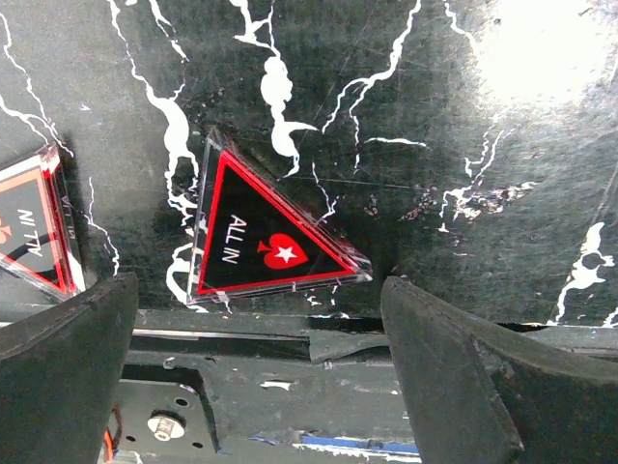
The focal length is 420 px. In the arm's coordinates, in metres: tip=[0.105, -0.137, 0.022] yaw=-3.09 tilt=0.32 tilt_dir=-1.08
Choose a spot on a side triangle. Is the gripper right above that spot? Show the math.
Side triangle: pixel (8, 227)
Spot straight below the gripper: (257, 284)
Offset right in the picture: about -0.092 m
Offset up in the picture: about 0.017 m
Picture right, in the arm's axes = (cos(yaw), sin(yaw)) = (cos(-3.09), sin(-3.09)) = (-0.999, -0.052)
Picture up, in the arm's axes = (-sin(yaw), cos(yaw)) = (0.052, -0.999)
Move = offset right * picture right + offset up * picture up = -0.092 * (-0.999, -0.052) + 0.017 * (0.052, -0.999) = (0.093, -0.012) m
Goal = tip + move = (0.105, -0.137) + (0.093, -0.012) = (0.198, -0.149) m
Length of the move = sqrt(0.093^2 + (-0.012)^2) = 0.094 m
Lined up (within 0.02 m)? 0.094 >= 0.02, so no
